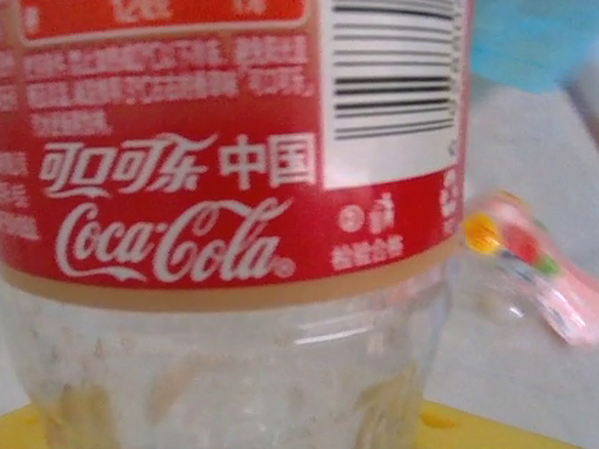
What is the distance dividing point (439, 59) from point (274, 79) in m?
0.03

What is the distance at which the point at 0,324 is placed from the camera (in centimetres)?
33.2

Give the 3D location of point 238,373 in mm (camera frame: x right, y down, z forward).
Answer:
(-7, 17, 60)

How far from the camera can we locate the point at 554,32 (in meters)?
0.29

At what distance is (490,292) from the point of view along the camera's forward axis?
1.848ft

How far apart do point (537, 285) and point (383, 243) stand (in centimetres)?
52.6

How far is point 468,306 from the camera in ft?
1.77

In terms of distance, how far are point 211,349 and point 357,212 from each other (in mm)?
22

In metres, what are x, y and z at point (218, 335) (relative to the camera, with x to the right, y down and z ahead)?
(-0.009, 0.012, 0.060)

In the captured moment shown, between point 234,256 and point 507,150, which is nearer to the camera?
point 234,256

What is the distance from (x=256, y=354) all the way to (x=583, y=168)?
81.4cm

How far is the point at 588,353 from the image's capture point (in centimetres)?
58.9

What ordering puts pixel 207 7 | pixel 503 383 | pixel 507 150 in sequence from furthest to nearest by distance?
1. pixel 507 150
2. pixel 503 383
3. pixel 207 7

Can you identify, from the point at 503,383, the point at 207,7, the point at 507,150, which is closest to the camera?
the point at 207,7

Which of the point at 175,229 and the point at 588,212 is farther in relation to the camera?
the point at 588,212

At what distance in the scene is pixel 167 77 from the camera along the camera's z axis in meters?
0.05

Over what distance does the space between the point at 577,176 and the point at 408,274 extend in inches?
30.42

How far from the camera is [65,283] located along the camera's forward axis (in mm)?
58

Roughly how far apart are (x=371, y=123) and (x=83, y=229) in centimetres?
3.4

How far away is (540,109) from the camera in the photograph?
31.38 inches

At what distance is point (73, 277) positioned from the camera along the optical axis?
58mm

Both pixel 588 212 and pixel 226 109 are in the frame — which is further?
pixel 588 212

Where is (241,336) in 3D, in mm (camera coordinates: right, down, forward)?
(-7, 13, 60)
